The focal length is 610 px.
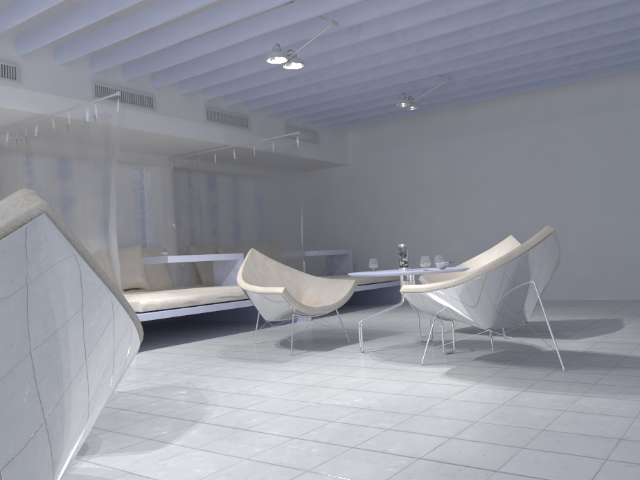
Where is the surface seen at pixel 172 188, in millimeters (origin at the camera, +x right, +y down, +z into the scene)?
(-1833, -635, 7584)

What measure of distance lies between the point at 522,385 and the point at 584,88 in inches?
211

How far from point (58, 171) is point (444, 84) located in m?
4.21

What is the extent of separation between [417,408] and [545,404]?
1.71ft

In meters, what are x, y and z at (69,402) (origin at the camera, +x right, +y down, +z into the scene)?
(-0.40, 0.26, 0.97)

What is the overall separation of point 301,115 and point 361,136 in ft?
4.93

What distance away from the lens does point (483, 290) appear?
128 inches

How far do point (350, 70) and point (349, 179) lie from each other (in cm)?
315

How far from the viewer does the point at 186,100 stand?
6527 millimetres

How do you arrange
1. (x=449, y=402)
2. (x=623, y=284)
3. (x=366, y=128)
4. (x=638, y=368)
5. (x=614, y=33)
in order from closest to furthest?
1. (x=449, y=402)
2. (x=638, y=368)
3. (x=614, y=33)
4. (x=623, y=284)
5. (x=366, y=128)

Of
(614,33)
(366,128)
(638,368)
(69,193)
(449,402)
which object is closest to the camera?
(449,402)

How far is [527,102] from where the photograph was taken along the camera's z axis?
755 cm

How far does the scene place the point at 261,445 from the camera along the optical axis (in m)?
2.18

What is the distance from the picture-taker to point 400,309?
7241 millimetres

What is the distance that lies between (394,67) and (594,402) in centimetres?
434

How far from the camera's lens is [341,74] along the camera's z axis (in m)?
6.09

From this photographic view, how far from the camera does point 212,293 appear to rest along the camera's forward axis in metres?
5.30

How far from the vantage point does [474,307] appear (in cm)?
330

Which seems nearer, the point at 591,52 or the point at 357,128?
the point at 591,52

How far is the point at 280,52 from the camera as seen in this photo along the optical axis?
4.79 m

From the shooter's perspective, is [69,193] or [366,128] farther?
[366,128]

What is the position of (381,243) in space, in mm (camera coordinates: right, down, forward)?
(883, 49, 8768)

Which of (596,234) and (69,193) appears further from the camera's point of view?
(596,234)
